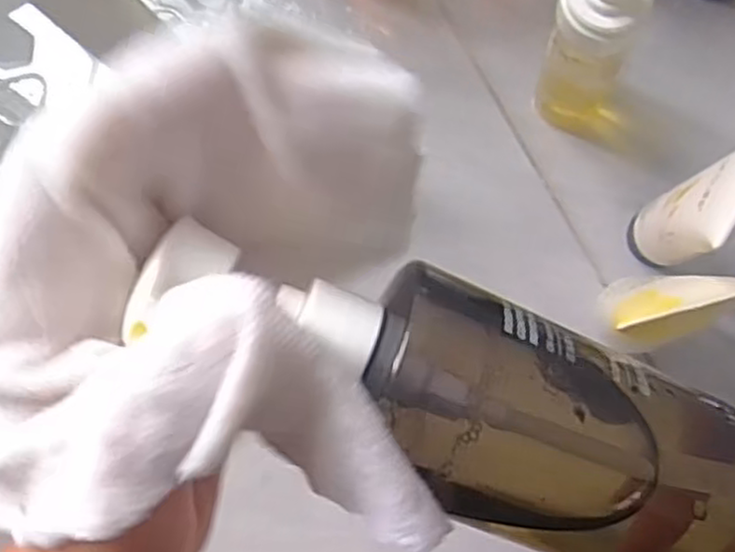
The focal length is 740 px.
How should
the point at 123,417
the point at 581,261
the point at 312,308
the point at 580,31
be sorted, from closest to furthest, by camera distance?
the point at 123,417
the point at 312,308
the point at 580,31
the point at 581,261

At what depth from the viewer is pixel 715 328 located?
50.6cm

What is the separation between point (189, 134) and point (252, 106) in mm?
16

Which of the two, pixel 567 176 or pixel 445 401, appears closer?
pixel 445 401

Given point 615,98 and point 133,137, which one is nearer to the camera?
point 133,137

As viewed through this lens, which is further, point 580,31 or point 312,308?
point 580,31

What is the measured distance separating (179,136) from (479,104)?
1.220ft

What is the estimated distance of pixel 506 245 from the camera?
0.489 meters

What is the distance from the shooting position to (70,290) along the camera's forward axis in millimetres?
177

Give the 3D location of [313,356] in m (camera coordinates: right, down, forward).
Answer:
(-0.010, 0.016, 0.154)

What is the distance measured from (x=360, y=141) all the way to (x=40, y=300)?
3.11 inches

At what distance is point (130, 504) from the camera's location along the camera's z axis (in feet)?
0.536

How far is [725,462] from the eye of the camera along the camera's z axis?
227mm

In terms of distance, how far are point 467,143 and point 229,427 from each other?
1.229 feet

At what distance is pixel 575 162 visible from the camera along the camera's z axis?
505 millimetres

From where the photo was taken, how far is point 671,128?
49.6 centimetres

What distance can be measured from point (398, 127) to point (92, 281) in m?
0.078

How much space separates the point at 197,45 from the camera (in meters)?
0.155

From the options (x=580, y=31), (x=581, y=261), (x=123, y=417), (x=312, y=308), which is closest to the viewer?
(x=123, y=417)

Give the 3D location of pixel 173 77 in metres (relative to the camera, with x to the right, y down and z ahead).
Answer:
(-0.038, -0.039, 0.154)

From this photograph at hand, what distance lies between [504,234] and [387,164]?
0.326 m

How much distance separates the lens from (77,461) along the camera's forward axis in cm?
16.4

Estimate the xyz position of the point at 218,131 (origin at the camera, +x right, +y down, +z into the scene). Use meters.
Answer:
(-0.031, -0.031, 0.164)
